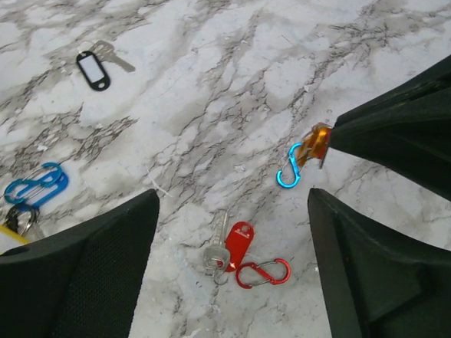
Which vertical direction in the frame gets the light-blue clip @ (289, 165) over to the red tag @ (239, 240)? down
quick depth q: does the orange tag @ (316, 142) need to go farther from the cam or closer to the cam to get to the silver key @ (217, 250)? farther
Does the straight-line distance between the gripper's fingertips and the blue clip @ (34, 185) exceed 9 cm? Yes
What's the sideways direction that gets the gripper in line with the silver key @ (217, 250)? left
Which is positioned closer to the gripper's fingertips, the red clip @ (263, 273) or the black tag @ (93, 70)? red clip
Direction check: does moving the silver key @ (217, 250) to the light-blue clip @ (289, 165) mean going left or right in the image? right
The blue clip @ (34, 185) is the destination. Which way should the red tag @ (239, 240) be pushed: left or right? left
